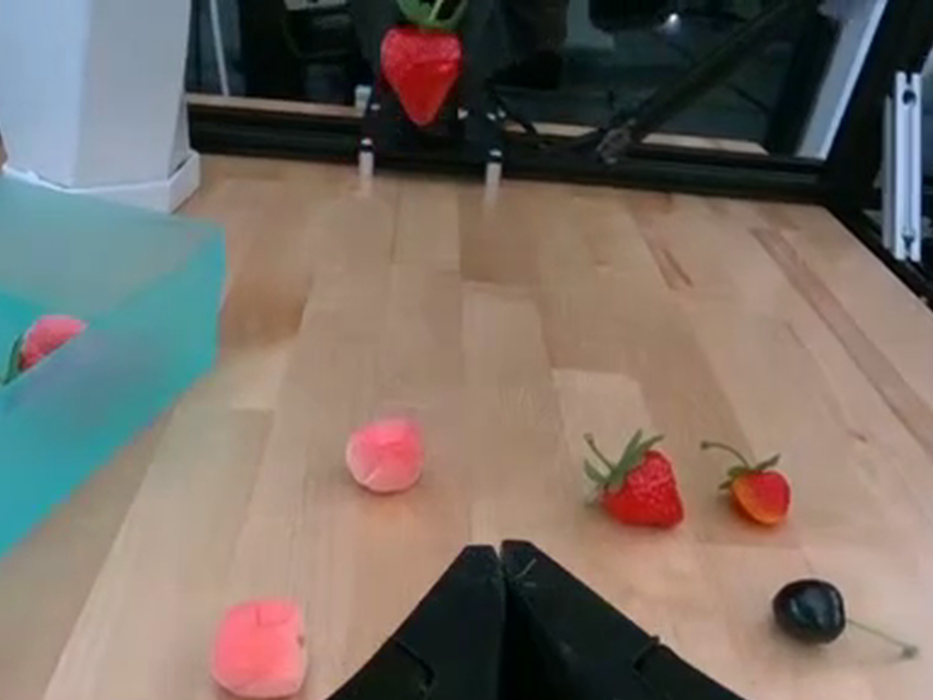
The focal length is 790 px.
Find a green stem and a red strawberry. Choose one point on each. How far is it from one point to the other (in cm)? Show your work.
Green stem: pixel (907, 650), depth: about 29.6 cm
Red strawberry: pixel (638, 485), depth: about 32.4 cm
Gap in the image plane: about 11.4 cm
Depth gap = 32.4 - 29.6 = 2.8 cm
Straight-line distance = sqrt(gap in the image plane^2 + depth gap^2) = sqrt(11.4^2 + 2.8^2) = 11.7 cm
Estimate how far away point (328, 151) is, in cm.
68.2
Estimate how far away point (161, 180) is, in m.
0.552
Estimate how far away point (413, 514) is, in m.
0.335
